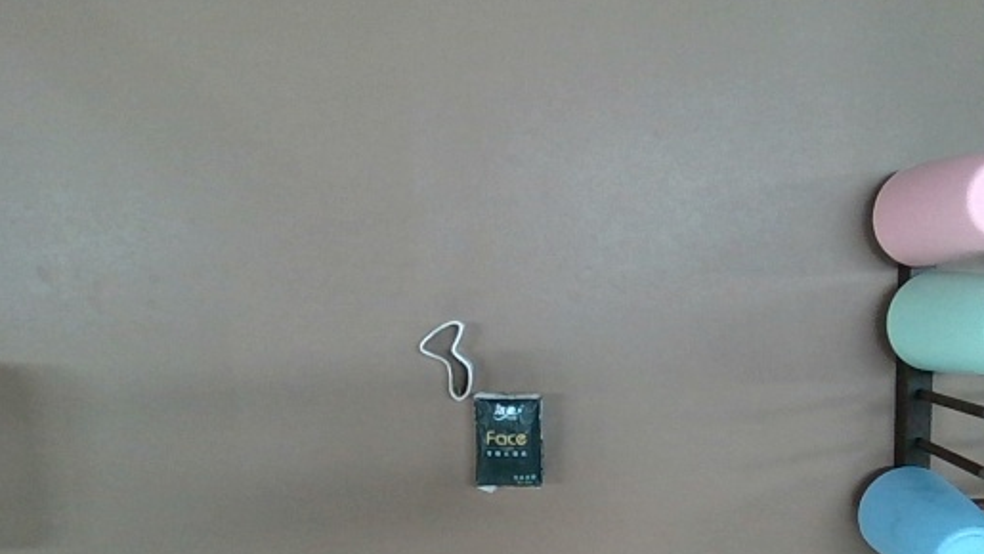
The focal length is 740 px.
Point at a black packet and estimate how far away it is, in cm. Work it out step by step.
Pixel: (505, 417)
Endpoints: (508, 394), (508, 486)
Apparent size = 486 - 394 = 92 px
Physical size ≈ 7.4 cm
Depth = focal length * physical size / apparent size = 740 * 7.4 / 92 = 59.5 cm
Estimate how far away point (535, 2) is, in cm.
54.4
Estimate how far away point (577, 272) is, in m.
0.580
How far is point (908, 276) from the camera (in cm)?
56.4
